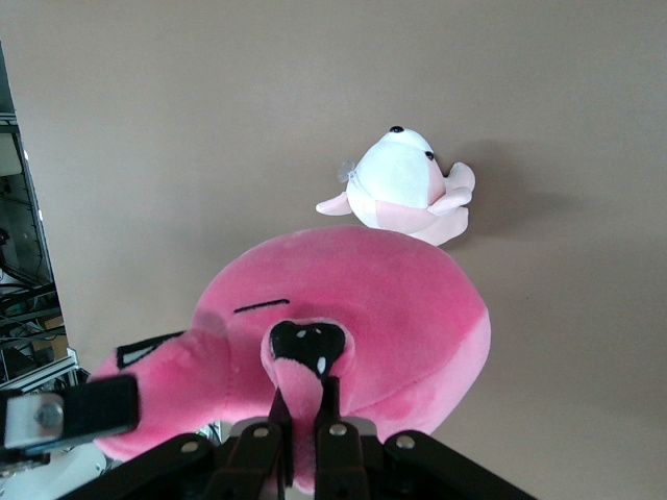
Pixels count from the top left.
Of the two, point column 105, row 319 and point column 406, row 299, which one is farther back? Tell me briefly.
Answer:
Point column 105, row 319 is the farther one.
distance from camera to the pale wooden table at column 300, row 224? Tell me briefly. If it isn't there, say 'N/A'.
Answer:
N/A
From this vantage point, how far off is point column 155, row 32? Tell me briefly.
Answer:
Its depth is about 30.2 inches.
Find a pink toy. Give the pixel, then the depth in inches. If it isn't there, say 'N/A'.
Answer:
column 395, row 311, 7.2 inches
